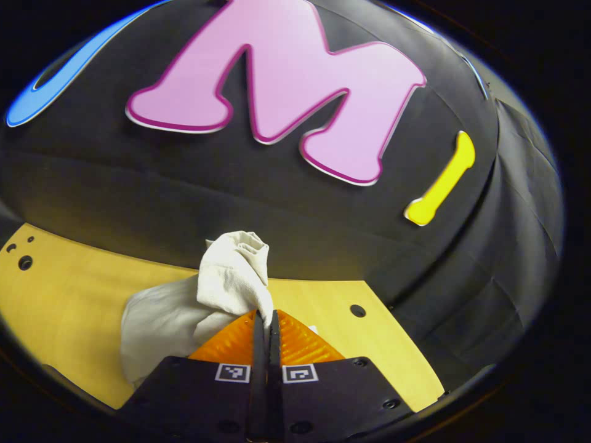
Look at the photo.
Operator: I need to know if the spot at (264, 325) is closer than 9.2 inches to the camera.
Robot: Yes.
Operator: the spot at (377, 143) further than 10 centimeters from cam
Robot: Yes.
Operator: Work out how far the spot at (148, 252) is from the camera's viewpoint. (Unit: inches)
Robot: 11.0 inches.
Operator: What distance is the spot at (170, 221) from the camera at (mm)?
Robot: 239 millimeters.
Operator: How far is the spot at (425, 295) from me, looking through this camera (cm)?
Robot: 55.3 centimeters.
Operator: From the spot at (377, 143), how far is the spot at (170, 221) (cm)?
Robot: 31.5 centimeters.
